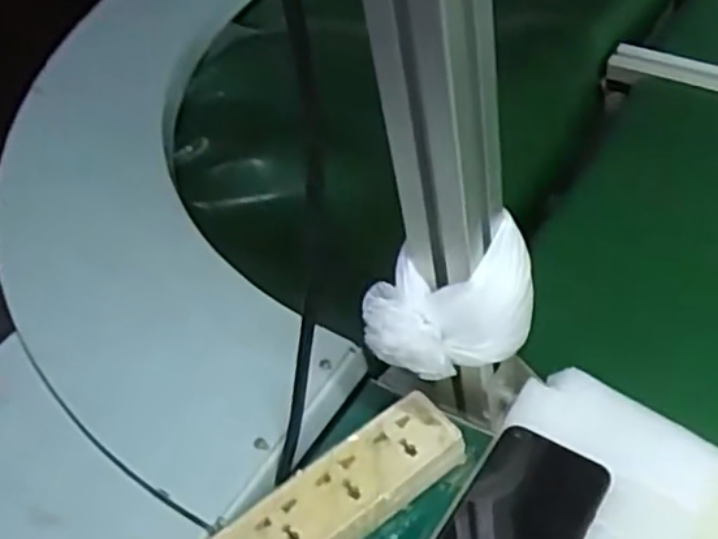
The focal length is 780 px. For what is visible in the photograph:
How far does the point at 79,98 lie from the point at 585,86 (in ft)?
1.723

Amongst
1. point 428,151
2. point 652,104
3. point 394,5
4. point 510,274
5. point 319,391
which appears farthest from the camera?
point 652,104

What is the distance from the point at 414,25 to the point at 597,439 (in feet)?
0.988

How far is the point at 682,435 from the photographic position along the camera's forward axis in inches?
19.30

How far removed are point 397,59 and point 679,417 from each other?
562 mm

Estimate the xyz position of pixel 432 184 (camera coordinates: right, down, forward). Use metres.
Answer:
(0.037, -0.042, 0.385)

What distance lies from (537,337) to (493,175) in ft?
1.262

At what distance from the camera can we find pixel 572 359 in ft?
2.489

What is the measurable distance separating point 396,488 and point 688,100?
50.8cm

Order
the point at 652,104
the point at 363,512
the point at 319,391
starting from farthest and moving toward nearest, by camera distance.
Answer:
the point at 652,104 > the point at 319,391 > the point at 363,512

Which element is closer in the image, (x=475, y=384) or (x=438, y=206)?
(x=438, y=206)

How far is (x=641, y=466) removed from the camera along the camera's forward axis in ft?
1.560

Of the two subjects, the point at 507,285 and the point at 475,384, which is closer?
the point at 507,285

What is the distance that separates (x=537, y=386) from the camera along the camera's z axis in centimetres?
52.0

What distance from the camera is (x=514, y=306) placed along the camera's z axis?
44.5 centimetres

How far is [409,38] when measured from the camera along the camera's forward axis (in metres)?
0.329

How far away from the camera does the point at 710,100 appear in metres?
0.742

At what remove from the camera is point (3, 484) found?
54.7 centimetres

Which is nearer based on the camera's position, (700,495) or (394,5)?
(394,5)

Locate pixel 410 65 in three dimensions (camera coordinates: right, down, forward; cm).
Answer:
(2.3, -8.7, 33.8)

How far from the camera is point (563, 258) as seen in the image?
0.759m

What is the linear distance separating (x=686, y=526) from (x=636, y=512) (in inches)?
1.17

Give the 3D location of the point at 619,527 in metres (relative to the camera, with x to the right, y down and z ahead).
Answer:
(0.157, 0.155, 0.450)
